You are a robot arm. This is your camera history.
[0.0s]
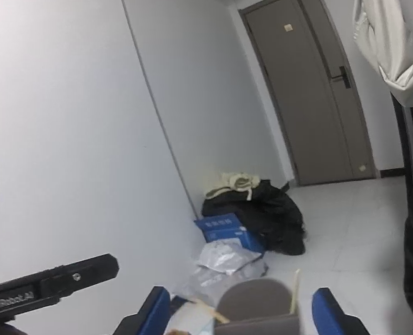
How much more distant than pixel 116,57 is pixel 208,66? Roughly 0.64 m.
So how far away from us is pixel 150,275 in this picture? 1.17 m, roughly.
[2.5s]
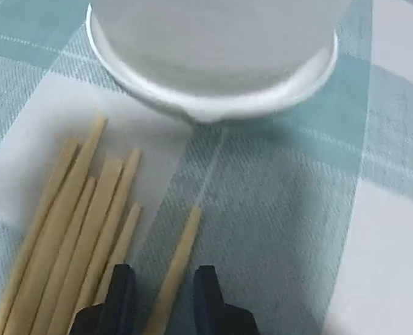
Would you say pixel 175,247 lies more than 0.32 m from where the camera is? no
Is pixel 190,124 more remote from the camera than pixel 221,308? yes
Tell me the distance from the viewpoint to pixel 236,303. About 0.12 m from the camera.
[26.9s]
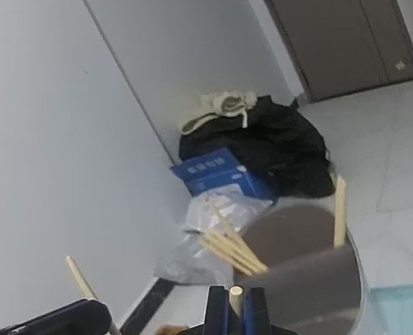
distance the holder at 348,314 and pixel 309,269 The distance is about 0.05 m.
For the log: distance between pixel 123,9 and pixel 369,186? My estimate is 1.24 m.
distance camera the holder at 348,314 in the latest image Its depth is about 0.25 m.
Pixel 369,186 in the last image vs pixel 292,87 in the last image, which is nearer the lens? Pixel 369,186 in the last image is closest.
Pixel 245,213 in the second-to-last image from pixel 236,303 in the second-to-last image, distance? Around 0.03 m.
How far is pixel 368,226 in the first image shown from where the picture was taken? That's 1.30 m.
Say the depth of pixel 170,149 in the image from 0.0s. Close to 1.45 m.
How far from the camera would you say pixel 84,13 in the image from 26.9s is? Close to 1.29 m.
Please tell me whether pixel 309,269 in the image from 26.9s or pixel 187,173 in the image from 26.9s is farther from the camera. Probably pixel 187,173 in the image from 26.9s.
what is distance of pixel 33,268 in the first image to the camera That's 0.77 m.
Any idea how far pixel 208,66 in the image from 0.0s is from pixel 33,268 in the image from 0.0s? Best guess: 1.74 m.
